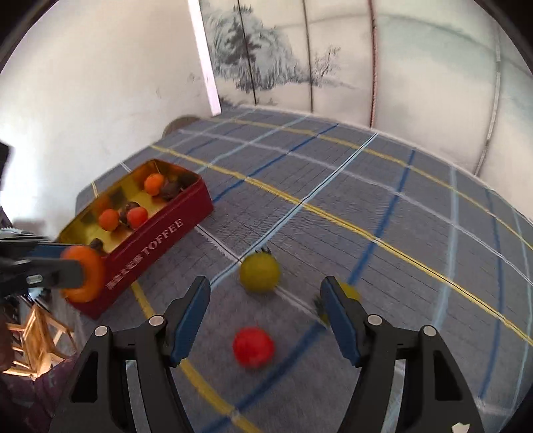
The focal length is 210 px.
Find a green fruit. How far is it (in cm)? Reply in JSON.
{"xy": [261, 271], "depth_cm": 16.3}
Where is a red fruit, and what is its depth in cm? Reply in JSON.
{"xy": [254, 346], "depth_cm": 12.7}
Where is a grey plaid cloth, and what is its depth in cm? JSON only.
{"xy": [399, 213], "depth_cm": 22.9}
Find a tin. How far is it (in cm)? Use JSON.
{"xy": [156, 246], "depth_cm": 21.4}
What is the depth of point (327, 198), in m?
0.26
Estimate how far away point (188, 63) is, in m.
1.27
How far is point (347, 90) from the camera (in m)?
0.73
